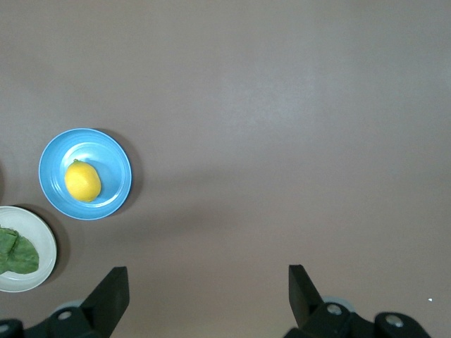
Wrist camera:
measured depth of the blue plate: 0.587 metres
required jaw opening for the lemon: 0.079 metres
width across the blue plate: 0.196 metres
